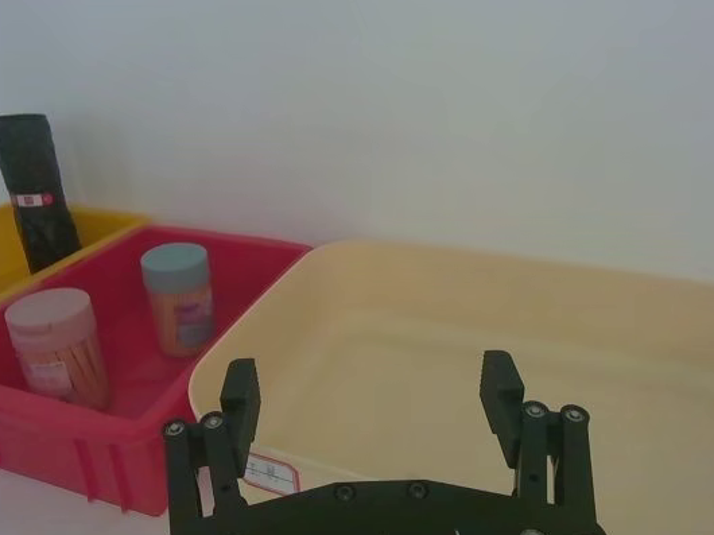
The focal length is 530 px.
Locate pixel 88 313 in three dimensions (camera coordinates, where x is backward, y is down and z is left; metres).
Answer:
(-0.333, 0.029, 0.172)

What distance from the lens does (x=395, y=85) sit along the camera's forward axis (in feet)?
1.303

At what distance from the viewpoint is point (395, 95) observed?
40.0cm

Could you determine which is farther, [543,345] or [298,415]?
[543,345]

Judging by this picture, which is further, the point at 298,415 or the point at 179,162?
the point at 179,162

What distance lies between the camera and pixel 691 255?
379mm

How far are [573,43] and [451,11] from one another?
83mm

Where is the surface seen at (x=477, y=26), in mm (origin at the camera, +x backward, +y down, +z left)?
(-362, -165, -82)

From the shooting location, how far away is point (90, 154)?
1.691ft

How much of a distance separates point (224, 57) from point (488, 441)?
35.6cm

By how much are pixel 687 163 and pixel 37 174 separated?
0.513 m

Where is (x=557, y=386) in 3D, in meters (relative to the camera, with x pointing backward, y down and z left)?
(-0.389, 0.087, -0.147)

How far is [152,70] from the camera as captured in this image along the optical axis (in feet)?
1.502

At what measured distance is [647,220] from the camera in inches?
14.95

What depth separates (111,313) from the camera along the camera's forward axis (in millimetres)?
450

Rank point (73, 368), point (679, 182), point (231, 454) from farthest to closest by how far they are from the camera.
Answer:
point (679, 182) → point (73, 368) → point (231, 454)

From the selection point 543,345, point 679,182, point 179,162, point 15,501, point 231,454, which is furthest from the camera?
point 179,162

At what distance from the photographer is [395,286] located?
44.7cm

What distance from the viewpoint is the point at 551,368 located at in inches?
15.99

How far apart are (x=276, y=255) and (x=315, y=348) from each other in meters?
0.088

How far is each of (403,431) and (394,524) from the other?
250 mm

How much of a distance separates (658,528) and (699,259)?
0.629 ft

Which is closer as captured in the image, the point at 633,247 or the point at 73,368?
the point at 73,368
